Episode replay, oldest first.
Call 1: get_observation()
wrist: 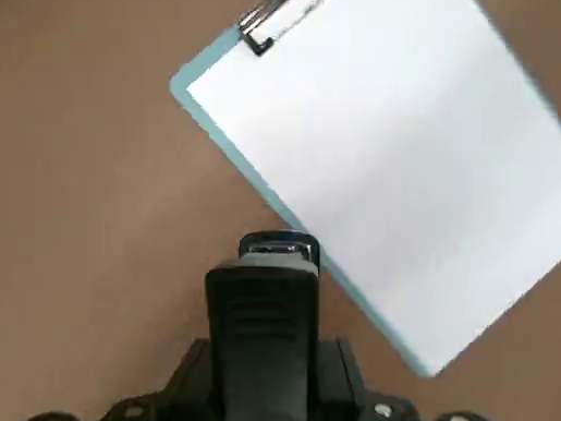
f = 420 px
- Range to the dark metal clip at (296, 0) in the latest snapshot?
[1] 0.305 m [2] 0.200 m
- [1]
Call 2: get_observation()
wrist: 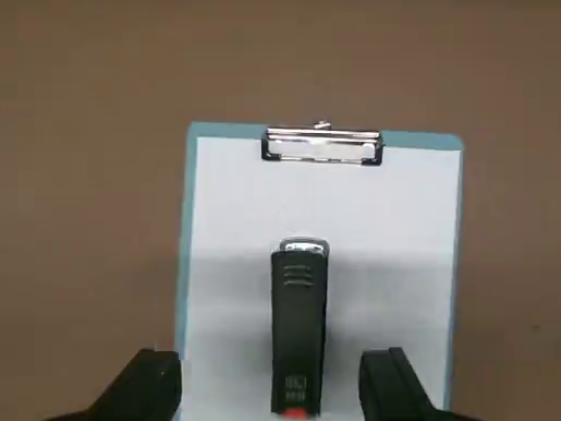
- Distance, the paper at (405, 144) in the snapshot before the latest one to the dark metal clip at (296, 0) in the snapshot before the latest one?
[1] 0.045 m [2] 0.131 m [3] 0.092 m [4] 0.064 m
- [2]
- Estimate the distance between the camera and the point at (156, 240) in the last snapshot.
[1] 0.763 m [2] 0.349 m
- [2]
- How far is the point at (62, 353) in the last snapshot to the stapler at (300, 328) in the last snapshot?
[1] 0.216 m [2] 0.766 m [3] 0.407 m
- [1]
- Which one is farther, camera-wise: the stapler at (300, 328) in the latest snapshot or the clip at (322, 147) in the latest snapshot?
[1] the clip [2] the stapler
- [1]
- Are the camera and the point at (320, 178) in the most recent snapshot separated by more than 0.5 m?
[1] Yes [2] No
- [2]
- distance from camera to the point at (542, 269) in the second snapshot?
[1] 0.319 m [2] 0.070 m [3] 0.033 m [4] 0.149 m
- [1]
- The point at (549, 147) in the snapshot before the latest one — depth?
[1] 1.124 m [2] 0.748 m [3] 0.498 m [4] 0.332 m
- [4]
